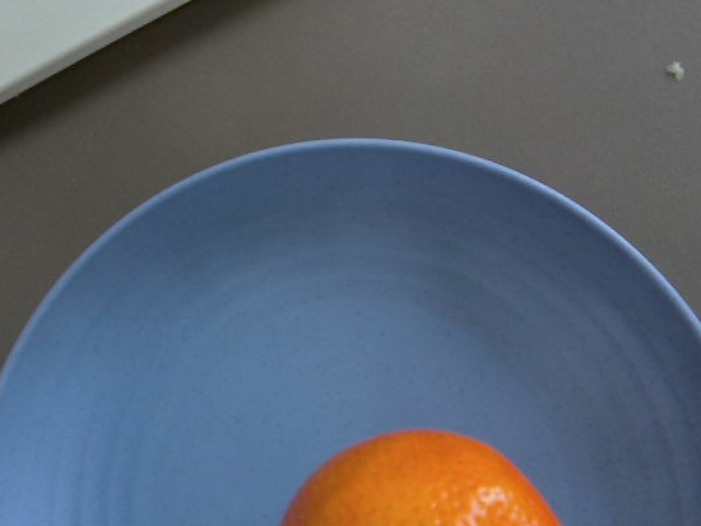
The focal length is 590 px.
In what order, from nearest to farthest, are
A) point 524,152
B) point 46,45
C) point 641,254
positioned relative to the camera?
point 641,254
point 524,152
point 46,45

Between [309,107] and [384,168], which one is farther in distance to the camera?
[309,107]

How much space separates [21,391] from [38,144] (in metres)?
0.095

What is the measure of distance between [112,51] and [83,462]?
0.149m

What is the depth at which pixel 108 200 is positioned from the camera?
21.8 cm

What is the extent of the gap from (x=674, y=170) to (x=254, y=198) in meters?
0.138

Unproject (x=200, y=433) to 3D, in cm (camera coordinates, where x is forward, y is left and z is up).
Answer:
(20.0, 5.0, -5.7)

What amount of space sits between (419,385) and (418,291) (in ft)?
0.101

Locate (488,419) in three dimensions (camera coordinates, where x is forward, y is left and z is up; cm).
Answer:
(18.8, -4.4, -5.0)

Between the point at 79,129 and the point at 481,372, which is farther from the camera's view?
the point at 79,129

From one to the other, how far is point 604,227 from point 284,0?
140 mm

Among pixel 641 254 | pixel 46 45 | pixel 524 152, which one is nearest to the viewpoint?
pixel 641 254

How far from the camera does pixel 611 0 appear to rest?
0.662 feet

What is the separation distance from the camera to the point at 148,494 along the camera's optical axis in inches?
7.80

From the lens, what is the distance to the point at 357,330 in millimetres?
197

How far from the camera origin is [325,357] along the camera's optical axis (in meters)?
0.197

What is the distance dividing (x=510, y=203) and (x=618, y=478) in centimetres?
9.1

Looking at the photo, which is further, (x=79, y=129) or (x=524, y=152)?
(x=79, y=129)

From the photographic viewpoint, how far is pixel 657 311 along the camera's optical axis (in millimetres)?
174

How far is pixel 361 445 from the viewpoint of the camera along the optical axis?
173 mm

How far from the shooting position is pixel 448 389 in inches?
7.51

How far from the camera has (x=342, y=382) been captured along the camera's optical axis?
0.196 meters

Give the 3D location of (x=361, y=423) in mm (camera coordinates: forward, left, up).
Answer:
(193, -4, -52)
